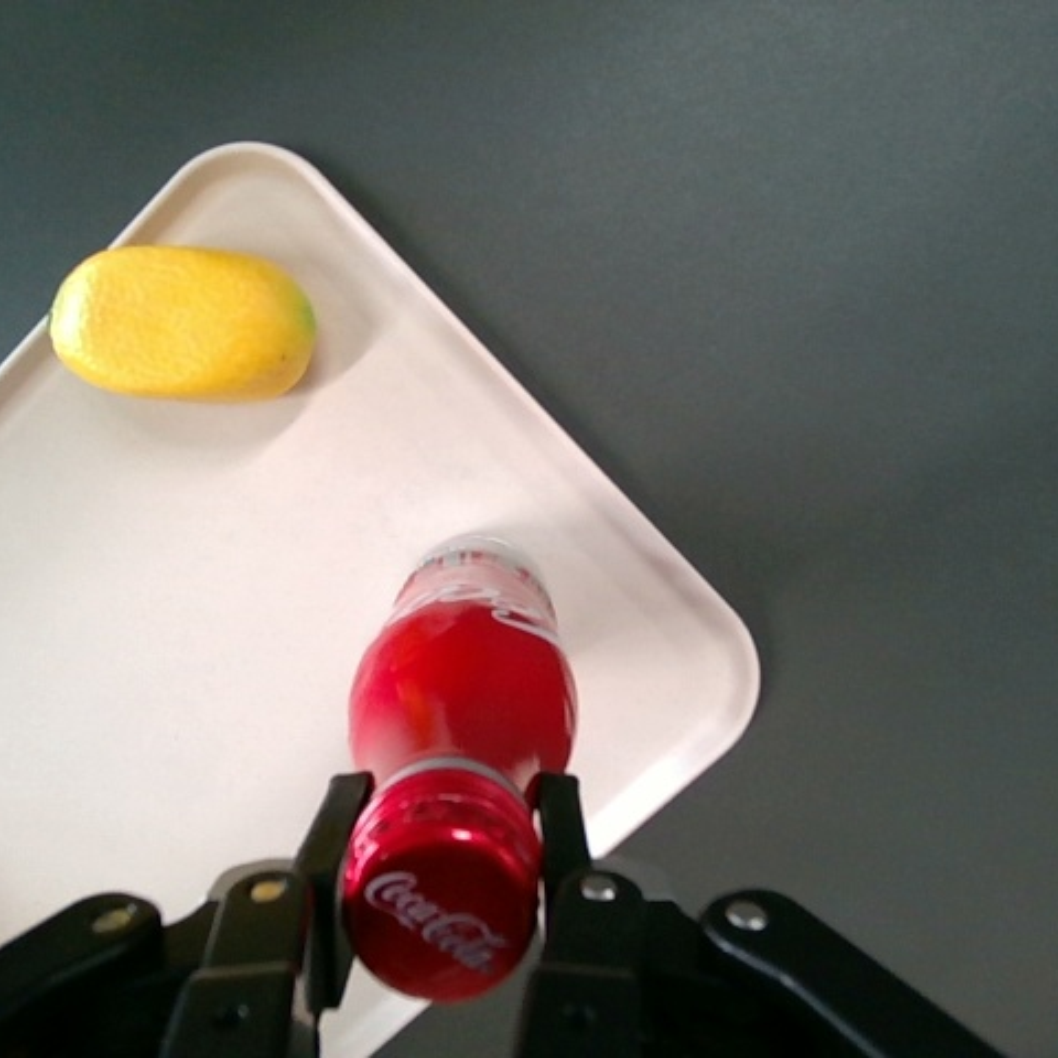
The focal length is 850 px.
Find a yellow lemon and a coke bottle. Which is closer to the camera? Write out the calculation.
Yellow lemon: at (184, 325), depth ≈ 25.2 cm
Coke bottle: at (459, 761), depth ≈ 12.5 cm
Compare the depths: 12.5 < 25.2
Closer: coke bottle
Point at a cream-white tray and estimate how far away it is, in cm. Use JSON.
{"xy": [115, 640], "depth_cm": 30.8}
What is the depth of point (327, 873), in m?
0.12
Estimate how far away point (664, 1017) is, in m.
0.10
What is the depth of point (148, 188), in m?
0.29
